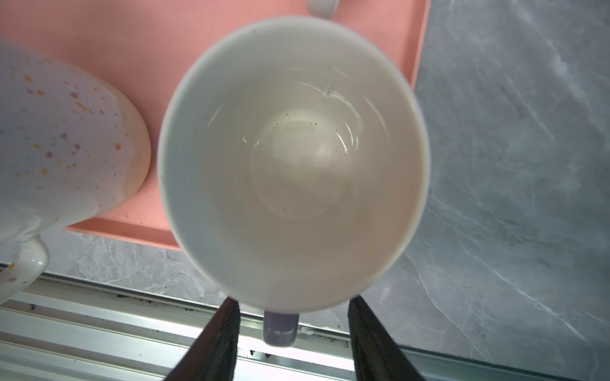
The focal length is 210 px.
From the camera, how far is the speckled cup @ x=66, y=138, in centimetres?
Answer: Looks like 9.1 cm.
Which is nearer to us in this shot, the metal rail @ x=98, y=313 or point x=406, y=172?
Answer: Looks like point x=406, y=172.
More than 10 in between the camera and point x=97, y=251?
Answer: no
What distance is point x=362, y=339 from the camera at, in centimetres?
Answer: Somewhere near 7.7 cm.
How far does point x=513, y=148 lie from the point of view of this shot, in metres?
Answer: Estimated at 0.149 m.
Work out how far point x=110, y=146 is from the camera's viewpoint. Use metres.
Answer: Its depth is about 0.113 m.
